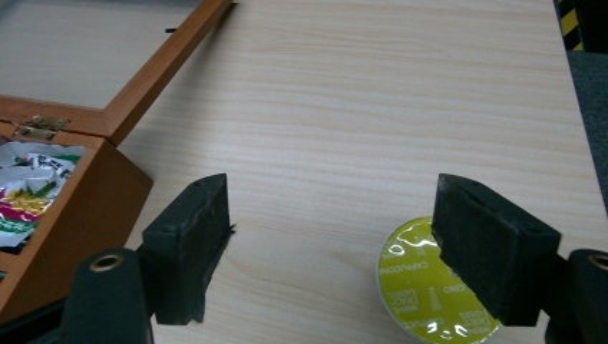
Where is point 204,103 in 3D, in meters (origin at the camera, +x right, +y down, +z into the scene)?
(-0.075, -0.052, 0.236)

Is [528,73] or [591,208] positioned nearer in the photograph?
[591,208]

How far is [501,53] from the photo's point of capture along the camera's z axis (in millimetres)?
228

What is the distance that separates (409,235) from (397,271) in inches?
0.63

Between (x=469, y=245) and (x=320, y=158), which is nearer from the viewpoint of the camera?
(x=469, y=245)

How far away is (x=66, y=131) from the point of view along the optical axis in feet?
0.55

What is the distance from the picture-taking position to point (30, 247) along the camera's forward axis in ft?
0.44

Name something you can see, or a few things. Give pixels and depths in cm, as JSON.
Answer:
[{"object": "capsule", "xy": [419, 281], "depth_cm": 12.6}]

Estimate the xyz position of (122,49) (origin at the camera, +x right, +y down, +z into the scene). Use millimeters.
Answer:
(-159, -109, 273)

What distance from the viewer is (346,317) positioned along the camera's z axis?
0.16 metres

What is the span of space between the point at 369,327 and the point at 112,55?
11.54 inches

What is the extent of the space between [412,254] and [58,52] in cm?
33.8

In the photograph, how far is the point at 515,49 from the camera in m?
0.23

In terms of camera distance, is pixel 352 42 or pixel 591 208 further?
pixel 352 42

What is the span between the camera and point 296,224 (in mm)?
184

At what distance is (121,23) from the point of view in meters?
0.29

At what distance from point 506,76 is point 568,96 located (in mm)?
39

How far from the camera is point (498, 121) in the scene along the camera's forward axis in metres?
0.20
